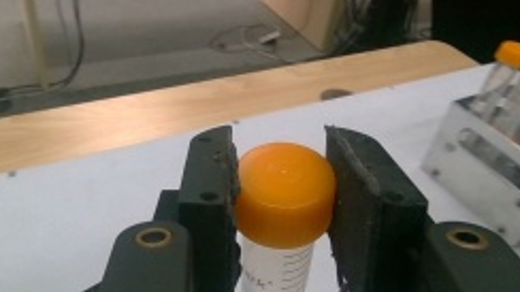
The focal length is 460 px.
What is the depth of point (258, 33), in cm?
213.4
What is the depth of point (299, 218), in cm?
8.6
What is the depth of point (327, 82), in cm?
55.6
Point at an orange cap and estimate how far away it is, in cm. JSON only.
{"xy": [284, 192], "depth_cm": 8.7}
